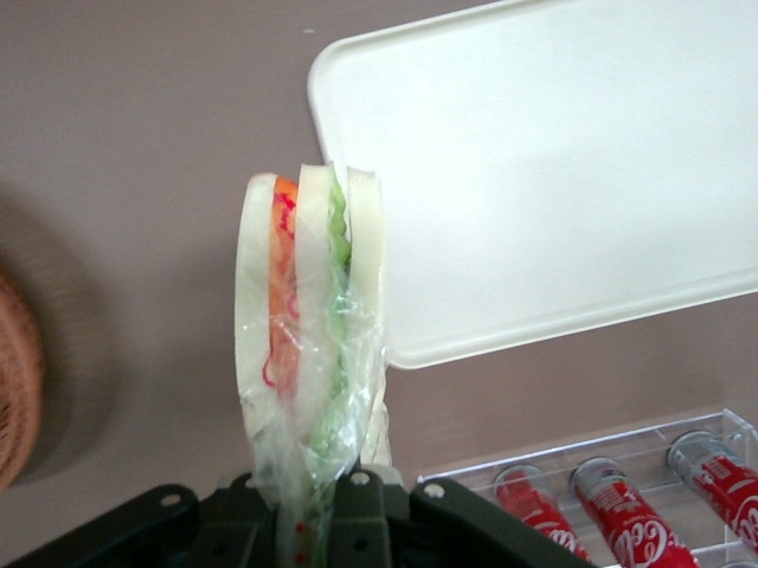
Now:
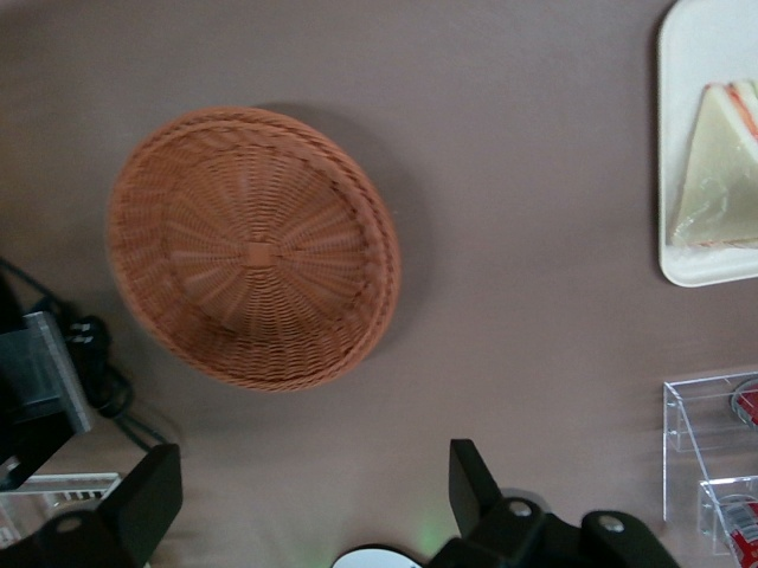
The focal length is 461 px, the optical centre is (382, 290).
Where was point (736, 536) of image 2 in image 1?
out of view
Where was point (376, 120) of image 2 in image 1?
[10, 186]
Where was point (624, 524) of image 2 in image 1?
on the gripper
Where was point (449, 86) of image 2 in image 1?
[93, 148]
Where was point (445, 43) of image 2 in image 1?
[78, 98]
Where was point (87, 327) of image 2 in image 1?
out of view
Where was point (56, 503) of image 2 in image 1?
out of view
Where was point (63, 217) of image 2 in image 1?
out of view
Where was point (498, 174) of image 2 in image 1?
[172, 247]
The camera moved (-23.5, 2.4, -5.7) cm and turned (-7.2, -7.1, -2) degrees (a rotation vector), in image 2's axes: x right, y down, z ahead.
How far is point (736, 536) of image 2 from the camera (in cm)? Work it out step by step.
Match in image 1: out of view, so can't triangulate
Estimated depth ≈ 45.2 cm
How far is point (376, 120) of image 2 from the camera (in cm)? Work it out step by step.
Match in image 1: (10, 186)
Lens distortion: small
Without the rotation = (10, 186) rotated by (7.2, 7.1, 2) degrees = (89, 123)
Shift in x = 89 − 376 = -287 px
Pixels from centre = 89 − 382 = -293 px
Depth = (focal length × move right − pixels from centre × move ahead) / shift = (461 × (-23.5) − (-293) × (-5.7)) / (-287) = (-10833.5 − 1670.1) / (-287) = -12503.6 / (-287) = 43.6 cm
